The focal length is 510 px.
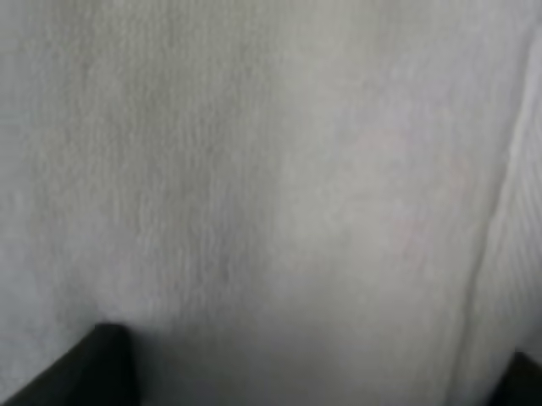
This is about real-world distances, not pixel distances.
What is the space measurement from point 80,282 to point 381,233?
0.207 ft

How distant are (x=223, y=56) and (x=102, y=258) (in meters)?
0.048

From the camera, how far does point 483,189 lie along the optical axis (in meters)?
0.098

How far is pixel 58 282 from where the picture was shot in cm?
10.8

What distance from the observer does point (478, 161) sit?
98mm

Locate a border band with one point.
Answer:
[508,255]

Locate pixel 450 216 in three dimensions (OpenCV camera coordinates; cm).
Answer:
(3.5, 0.2, 10.0)

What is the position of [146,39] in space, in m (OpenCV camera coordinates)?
(-0.023, -0.031, 0.094)

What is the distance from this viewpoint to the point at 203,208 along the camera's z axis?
3.98 inches

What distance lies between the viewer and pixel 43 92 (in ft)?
0.324

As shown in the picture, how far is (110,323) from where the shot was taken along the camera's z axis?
109 millimetres

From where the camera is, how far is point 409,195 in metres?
0.101

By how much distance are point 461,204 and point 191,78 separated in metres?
0.057

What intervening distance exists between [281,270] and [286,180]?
0.019 metres

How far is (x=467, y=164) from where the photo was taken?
0.098 meters
